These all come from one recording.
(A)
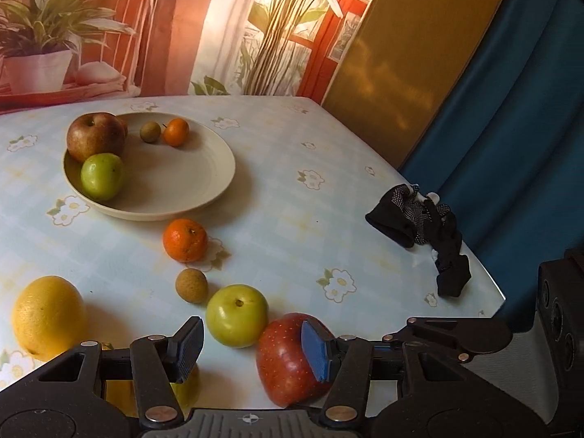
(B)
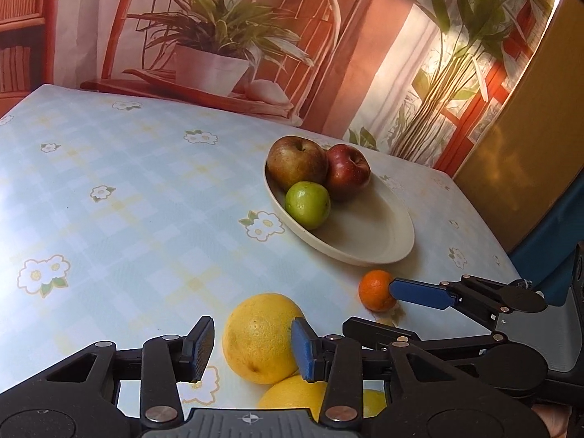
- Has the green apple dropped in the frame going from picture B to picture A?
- yes
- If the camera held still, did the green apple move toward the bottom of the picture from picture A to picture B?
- no
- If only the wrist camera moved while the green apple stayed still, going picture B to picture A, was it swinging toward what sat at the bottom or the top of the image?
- the top
